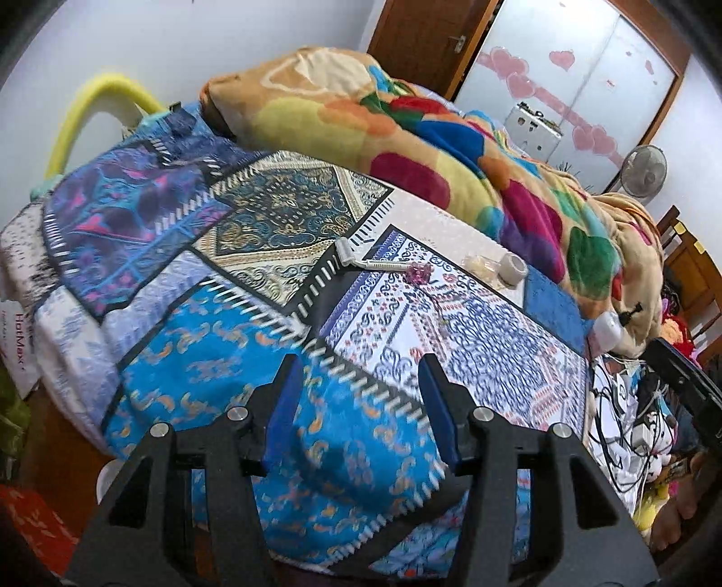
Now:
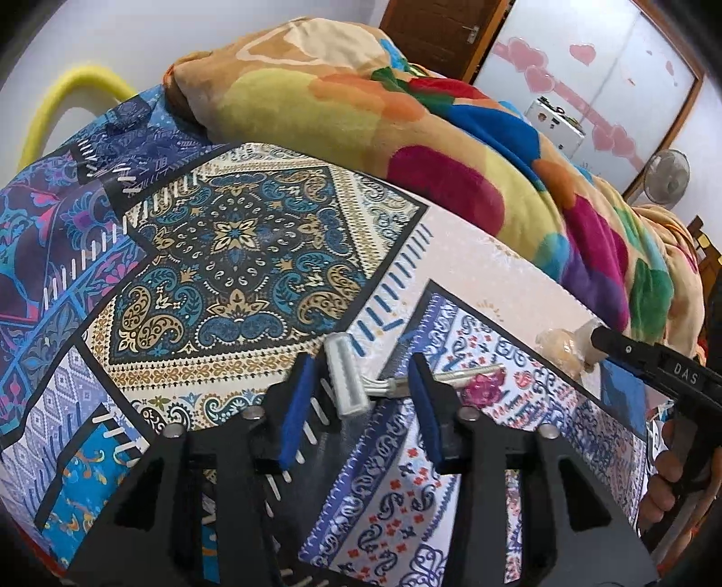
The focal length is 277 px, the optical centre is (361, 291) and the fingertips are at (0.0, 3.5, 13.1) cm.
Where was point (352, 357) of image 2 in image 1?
[348, 247]
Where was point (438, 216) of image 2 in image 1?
[400, 194]
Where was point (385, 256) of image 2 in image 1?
[365, 213]
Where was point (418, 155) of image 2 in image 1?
[390, 159]
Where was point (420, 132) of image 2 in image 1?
[392, 143]
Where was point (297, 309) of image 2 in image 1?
[320, 230]
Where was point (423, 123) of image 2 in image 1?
[394, 137]
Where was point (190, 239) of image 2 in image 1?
[258, 201]
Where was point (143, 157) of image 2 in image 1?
[217, 155]
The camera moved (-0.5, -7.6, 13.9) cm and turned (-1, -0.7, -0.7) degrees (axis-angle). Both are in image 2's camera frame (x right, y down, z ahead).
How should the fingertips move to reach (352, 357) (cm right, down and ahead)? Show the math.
Match in image 1: (348, 247)
Lens distortion: small
With the camera's turn undone = (348, 247) rotated by (1, 0.7, 0.7) degrees = (352, 242)
Disparity in y = 242 - 357 = -115 px
Pixels from centre = 242 - 291 = -49 px
Depth = (focal length · move down - pixels from centre · move ahead) / disparity = (277 · (-7.6) - (-49) · 13.9) / (-115) = (-2105.2 - (-681.1)) / (-115) = -1424.1 / (-115) = 12.4 cm
Right of the camera = (x - centre x) · depth / focal length = (352 - 361) · 12.4 / 277 = -0.4 cm
Down from the camera = (y - centre y) · depth / focal length = (357 - 291) · 12.4 / 277 = 3.0 cm
From the fingertips = (right, down, depth) - fingertips = (-0.4, 3.0, 12.4) - (0.0, 3.5, 13.1) = (-0.4, -0.5, -0.7) cm
Between the fingers? yes
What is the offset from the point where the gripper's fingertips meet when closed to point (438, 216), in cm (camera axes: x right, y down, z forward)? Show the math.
Match in image 1: (400, 194)
Lens distortion: small
With the camera's turn undone = (400, 194) rotated by (1, 0.7, 0.7) degrees = (405, 189)
Disparity in x = 405 - 438 = -33 px
Pixels from centre = 405 - 361 = 44 px
Depth = (focal length · move right - pixels from centre · move ahead) / disparity = (277 · (-0.5) - 44 · 13.9) / (-33) = (-138.5 - 611.6) / (-33) = -750.1 / (-33) = 22.7 cm
Right of the camera ≈ 6.7 cm
Down from the camera ≈ -6.5 cm
From the fingertips = (right, down, depth) - fingertips = (6.7, -6.5, 22.7) - (0.0, 3.5, 13.1) = (6.7, -10.0, 9.6) cm
Between the fingers? no
